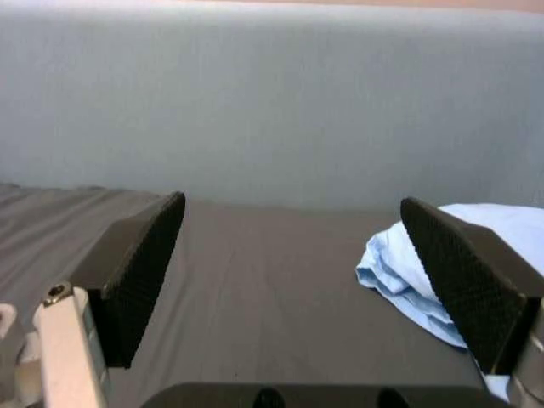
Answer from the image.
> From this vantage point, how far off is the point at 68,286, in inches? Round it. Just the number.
3
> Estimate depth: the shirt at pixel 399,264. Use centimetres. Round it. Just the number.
42
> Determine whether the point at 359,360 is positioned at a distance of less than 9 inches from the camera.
No.
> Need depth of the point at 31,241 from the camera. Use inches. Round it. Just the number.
20
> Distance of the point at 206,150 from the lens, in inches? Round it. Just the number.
28
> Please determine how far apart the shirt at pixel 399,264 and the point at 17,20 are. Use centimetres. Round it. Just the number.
94
